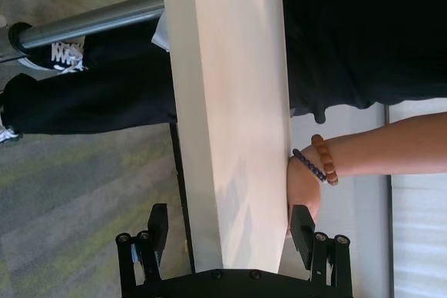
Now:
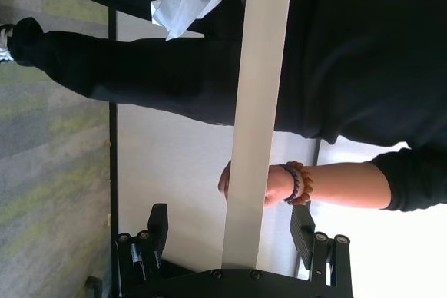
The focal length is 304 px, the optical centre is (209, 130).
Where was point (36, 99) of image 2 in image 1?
[106, 139]
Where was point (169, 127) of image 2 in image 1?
hidden
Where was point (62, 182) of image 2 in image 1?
[138, 212]
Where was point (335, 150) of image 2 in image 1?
hidden
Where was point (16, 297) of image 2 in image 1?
out of view
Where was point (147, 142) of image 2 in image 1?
hidden
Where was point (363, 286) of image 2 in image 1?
out of view
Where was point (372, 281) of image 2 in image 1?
out of view
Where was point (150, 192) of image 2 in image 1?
hidden
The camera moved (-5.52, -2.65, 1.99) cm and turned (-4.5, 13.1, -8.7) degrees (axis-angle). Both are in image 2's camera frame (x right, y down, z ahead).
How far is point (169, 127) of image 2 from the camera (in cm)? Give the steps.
Match in image 1: hidden, so can't triangulate
Depth ≈ 144.6 cm
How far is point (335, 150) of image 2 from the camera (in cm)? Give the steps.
Match in image 1: hidden, so can't triangulate
Depth ≈ 127.4 cm
